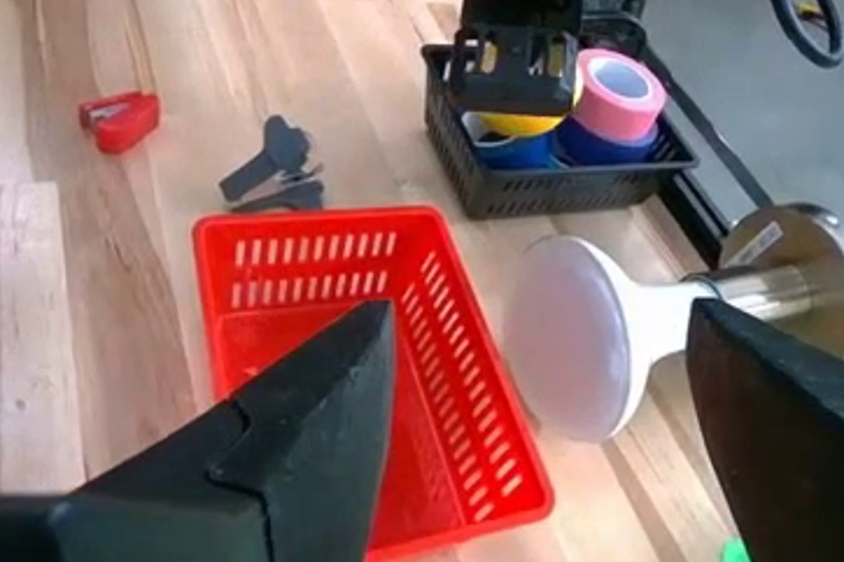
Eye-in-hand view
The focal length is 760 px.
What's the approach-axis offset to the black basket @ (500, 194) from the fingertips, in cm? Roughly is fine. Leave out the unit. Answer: 31
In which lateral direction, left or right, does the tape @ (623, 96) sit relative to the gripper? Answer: right
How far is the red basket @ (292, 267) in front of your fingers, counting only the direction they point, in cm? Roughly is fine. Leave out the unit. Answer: 22
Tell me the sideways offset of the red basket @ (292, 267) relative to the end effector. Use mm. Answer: left by 99
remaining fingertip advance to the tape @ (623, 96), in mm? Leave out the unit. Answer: 350
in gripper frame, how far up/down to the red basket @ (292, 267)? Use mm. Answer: down by 98
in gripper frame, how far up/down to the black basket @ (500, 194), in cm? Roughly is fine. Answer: down by 9
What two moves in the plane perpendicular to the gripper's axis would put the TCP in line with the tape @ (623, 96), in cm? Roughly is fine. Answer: right by 7 / down by 5
